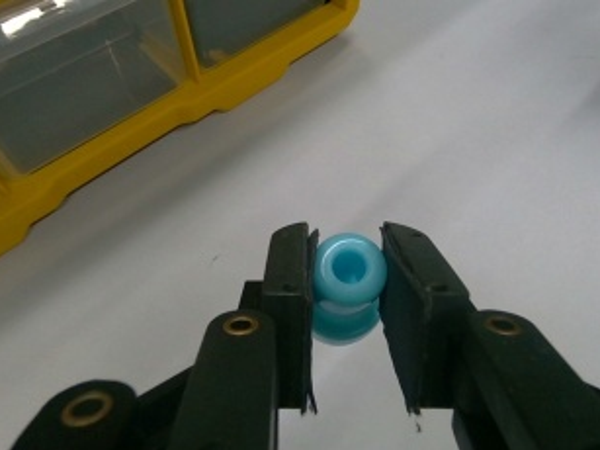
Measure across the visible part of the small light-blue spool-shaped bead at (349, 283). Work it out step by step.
Actual size ≈ 2.6 cm
Endpoints: (349, 233), (349, 343)
Apparent size = 343 − 233 = 110 px
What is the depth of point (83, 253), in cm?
22.7
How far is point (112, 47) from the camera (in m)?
0.21
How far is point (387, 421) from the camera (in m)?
0.19
